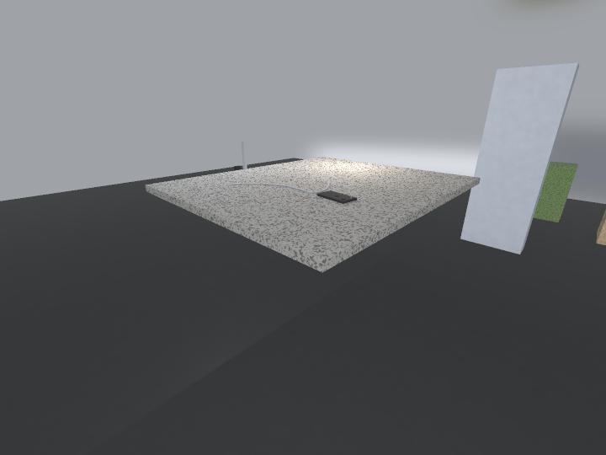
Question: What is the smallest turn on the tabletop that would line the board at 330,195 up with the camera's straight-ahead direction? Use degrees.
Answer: 40

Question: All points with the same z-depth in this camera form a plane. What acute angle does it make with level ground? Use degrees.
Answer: 69

